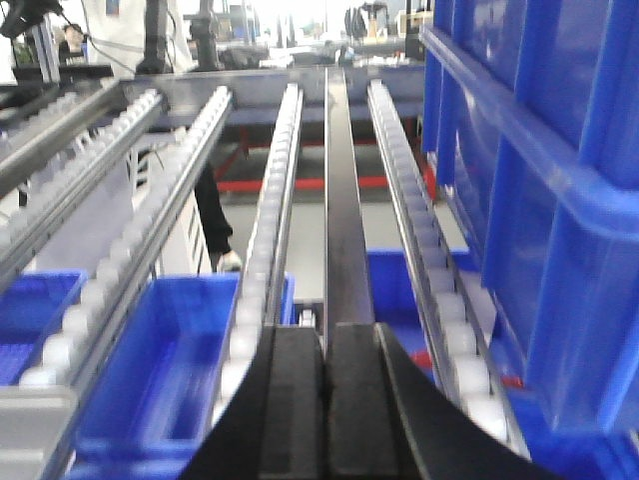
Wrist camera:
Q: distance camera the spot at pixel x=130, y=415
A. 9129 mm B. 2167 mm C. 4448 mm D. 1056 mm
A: D
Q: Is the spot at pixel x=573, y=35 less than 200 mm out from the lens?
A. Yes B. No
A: B
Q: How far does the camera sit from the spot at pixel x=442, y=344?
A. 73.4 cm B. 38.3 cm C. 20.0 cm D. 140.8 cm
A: B
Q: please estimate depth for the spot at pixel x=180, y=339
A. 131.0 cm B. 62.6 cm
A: A
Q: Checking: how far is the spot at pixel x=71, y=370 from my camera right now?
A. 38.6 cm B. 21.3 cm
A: A
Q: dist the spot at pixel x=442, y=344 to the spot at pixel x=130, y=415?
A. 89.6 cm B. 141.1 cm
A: A
